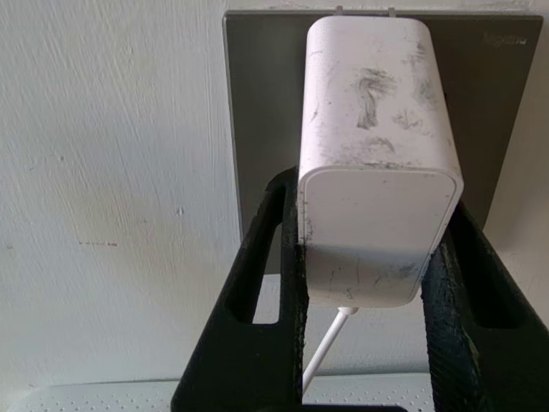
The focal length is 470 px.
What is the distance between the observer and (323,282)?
115mm

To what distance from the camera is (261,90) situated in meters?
0.131

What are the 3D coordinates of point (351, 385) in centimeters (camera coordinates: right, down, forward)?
(3.3, 7.8, 20.4)

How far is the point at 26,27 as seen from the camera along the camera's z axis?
128mm

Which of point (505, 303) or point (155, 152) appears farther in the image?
point (155, 152)

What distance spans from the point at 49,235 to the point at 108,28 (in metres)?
0.077

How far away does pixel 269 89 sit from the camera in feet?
0.430

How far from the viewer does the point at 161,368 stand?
210mm

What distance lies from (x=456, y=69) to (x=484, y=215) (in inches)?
2.15

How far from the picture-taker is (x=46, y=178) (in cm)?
15.6

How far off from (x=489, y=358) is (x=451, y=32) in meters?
0.089

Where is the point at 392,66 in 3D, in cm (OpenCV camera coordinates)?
(2.6, -3.1, 10.2)

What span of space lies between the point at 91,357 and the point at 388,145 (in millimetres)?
170

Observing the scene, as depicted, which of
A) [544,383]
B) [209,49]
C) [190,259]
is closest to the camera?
[544,383]

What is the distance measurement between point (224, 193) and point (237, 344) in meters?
0.087

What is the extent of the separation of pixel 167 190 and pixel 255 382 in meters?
0.099

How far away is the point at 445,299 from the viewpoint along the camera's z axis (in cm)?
9.0

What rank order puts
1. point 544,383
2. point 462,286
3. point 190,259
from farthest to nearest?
point 190,259 → point 462,286 → point 544,383

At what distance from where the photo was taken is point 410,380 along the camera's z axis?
0.201 metres

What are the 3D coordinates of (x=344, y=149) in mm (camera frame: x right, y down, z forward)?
(13, -11, 89)

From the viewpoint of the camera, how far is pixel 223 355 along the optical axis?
0.076 m

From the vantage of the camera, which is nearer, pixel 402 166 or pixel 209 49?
pixel 402 166
